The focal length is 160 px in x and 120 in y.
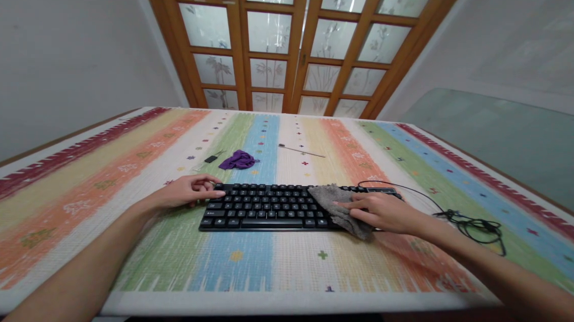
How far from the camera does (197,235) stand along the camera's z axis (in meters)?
0.283

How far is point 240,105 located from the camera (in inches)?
82.13

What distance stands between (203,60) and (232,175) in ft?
6.695

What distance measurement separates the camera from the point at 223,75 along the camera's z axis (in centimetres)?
175.0

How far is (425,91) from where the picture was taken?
169.7 centimetres

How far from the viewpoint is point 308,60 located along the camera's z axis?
1.687m

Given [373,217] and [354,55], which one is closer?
[373,217]

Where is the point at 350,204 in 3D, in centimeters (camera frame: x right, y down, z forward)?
(12.3, 11.2, 31.2)

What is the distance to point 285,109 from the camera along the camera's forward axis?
7.316 feet

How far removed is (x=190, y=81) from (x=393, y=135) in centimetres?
213.9

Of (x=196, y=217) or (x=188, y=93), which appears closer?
(x=196, y=217)

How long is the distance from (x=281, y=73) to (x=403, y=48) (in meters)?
1.255

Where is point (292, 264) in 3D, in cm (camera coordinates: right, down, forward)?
(0.8, 22.6, 26.2)

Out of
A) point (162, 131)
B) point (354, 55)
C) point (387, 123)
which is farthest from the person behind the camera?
point (354, 55)

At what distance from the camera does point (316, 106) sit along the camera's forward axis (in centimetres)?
220.8

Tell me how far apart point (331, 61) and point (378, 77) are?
62.8 centimetres

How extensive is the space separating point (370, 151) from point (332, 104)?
1.857m

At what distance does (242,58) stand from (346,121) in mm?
1600

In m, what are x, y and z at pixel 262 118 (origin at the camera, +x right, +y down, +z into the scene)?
(-0.123, -0.279, 0.768)

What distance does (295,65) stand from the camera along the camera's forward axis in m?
1.738

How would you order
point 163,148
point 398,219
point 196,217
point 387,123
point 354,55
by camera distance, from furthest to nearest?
point 354,55 → point 387,123 → point 163,148 → point 196,217 → point 398,219

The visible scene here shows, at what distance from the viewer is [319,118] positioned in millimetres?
841

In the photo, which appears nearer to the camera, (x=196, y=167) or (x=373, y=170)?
(x=196, y=167)
